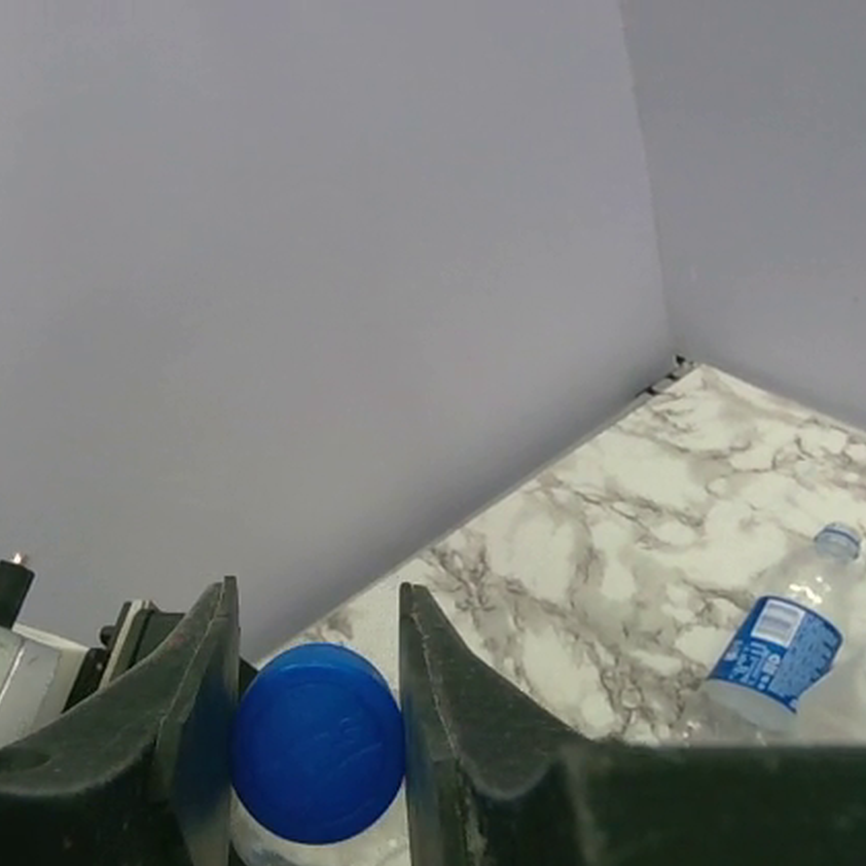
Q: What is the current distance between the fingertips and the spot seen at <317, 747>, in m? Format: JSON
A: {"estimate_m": 0.035}
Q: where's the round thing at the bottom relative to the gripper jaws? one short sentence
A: It's between the two gripper jaws.
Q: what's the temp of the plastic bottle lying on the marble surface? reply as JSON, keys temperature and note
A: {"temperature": null, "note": "can't tell from a photo"}
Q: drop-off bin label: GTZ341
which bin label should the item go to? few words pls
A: Bin GTZ341
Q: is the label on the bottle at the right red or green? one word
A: Blue
